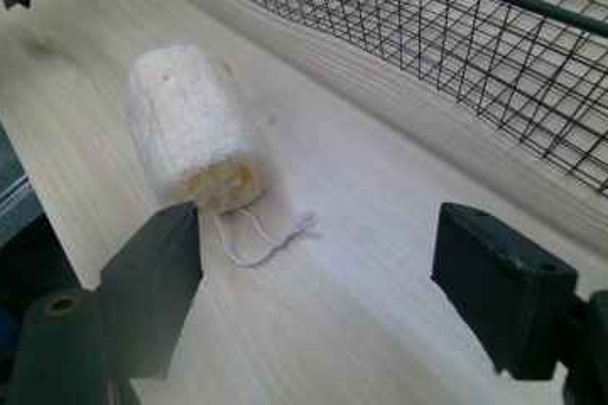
Work out how long the loofah sponge located at x=196, y=129 is. [centimetres] Digits only.
=> 9
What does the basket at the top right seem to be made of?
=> It seems to be made of dark metal wire mesh.
How far should the jaws open to grab the loofah sponge located at x=196, y=129 in centimetres? Digits only.
=> 6
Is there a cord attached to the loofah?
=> Yes, a thin, light-coloured cord hangs from one end of it.
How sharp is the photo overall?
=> The photo is a little soft and grainy, but the main objects are still easy to make out.
